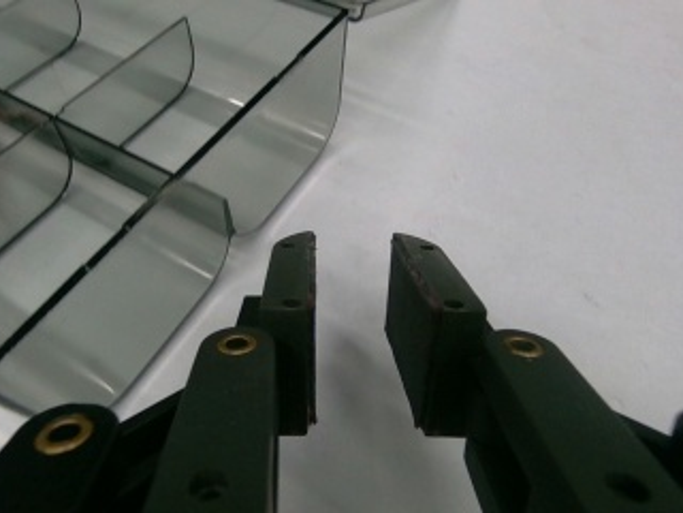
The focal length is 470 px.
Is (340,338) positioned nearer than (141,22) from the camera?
Yes

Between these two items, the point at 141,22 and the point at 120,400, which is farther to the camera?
the point at 141,22

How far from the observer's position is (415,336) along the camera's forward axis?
0.080 metres

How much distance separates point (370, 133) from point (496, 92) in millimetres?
55

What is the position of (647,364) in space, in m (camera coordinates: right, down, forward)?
(0.078, 0.028, 0.122)

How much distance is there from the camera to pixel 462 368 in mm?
73

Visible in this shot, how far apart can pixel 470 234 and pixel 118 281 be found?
0.326 ft

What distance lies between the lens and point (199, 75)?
0.177 meters

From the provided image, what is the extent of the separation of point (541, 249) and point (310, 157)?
77mm

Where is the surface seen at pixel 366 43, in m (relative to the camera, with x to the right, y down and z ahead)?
(0.010, -0.089, 0.194)

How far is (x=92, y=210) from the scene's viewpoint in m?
0.138

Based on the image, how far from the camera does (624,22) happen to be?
21.3cm

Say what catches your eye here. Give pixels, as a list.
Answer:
- clear box [216,161]

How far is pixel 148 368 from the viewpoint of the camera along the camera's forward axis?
11.3 centimetres

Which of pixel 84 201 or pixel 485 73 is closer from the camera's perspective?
pixel 84 201

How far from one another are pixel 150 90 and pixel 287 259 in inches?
4.11

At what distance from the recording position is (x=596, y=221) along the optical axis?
0.486ft

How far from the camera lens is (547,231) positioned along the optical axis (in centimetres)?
14.5
